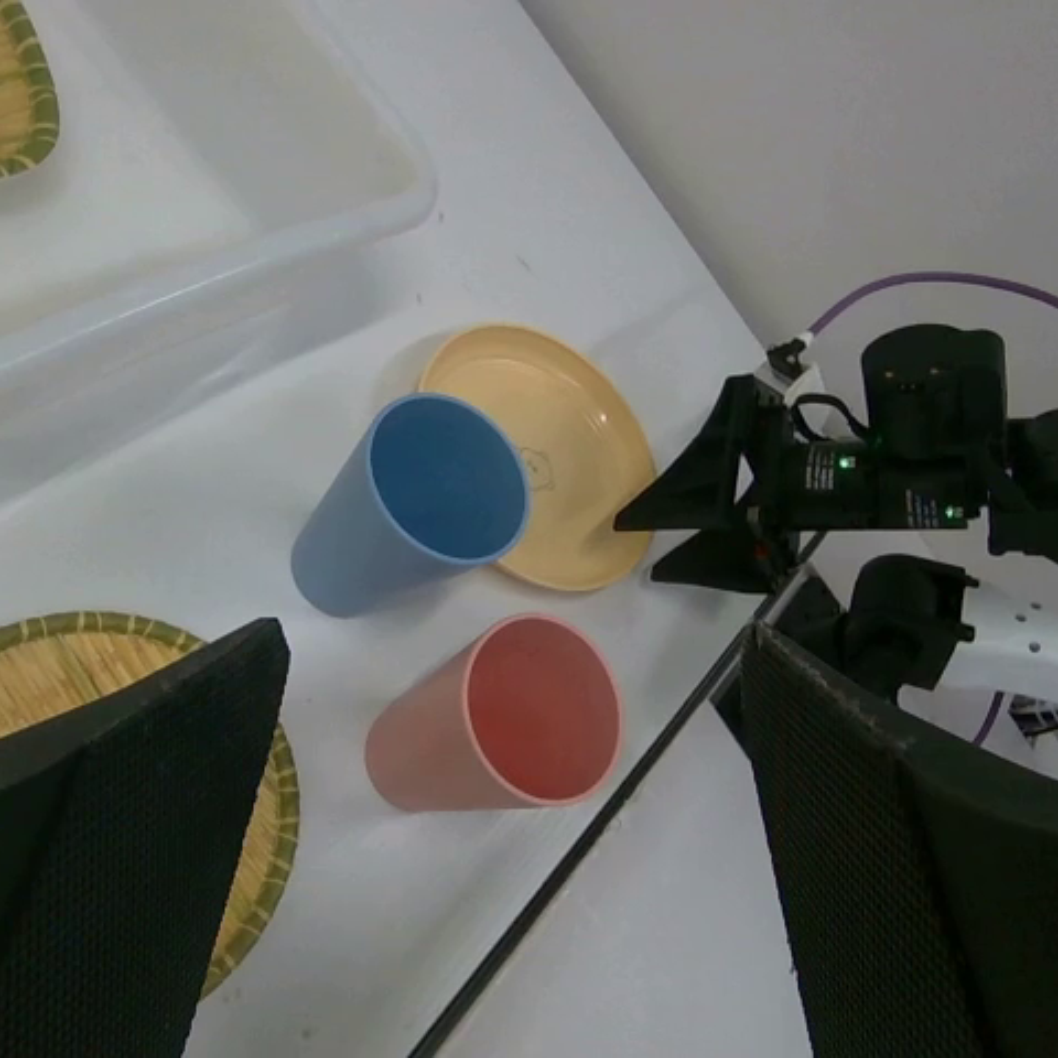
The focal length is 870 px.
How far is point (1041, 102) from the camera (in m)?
0.66
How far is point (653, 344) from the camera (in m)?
0.75
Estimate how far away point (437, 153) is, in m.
0.68
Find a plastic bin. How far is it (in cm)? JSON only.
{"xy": [221, 104], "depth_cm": 51.9}
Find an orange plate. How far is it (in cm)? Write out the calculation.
Position in the image: (558, 408)
Edges: (493, 325), (609, 583)
Apparent span = √((609 - 493)² + (583 - 325)²) = 283 px
Physical span ≈ 19.9 cm
Depth = focal length · physical span / apparent span = 870 · 19.9 / 283 = 61.2 cm
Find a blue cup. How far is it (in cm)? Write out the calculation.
Position in the image: (426, 501)
Edges: (296, 540), (517, 452)
Apparent span = √((517 - 296)² + (540 - 452)²) = 238 px
Physical span ≈ 12.8 cm
Depth = focal length · physical span / apparent span = 870 · 12.8 / 238 = 46.8 cm
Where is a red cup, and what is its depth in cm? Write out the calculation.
Position in the image: (510, 726)
Edges: (380, 717), (620, 708)
Apparent span = √((620 - 380)² + (717 - 708)²) = 240 px
Physical span ≈ 12.3 cm
Depth = focal length · physical span / apparent span = 870 · 12.3 / 240 = 44.6 cm
